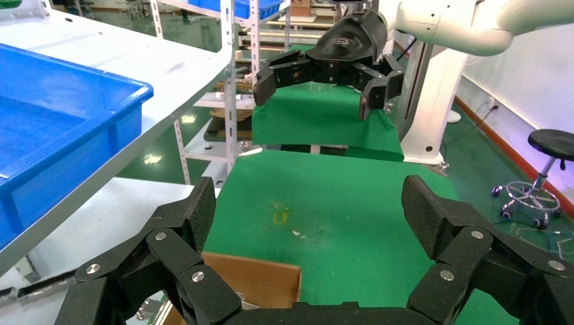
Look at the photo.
(1) Does this frame include the box? True or false?
Solution: true
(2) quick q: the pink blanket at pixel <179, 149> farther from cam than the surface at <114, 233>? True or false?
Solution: not found
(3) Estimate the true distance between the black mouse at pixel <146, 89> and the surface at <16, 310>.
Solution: can't see any black mouse
